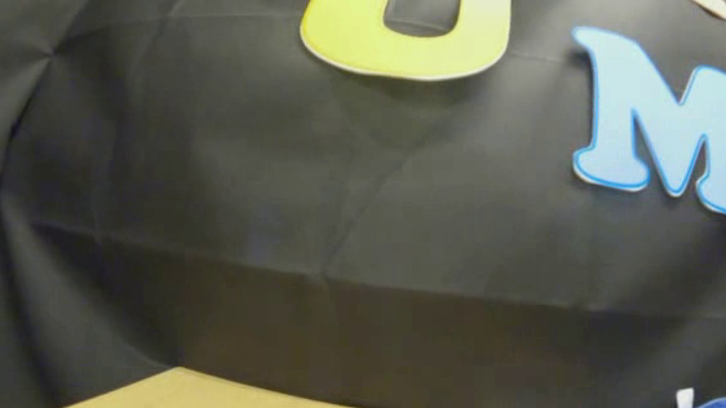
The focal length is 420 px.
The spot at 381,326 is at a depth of 49.8 centimetres.
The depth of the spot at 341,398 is 50.0 centimetres.
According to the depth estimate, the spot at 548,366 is 46.6 centimetres from the camera.
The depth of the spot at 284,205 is 53.1 centimetres.
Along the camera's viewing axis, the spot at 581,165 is 51.3 centimetres out.
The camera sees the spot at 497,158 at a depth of 52.9 centimetres.
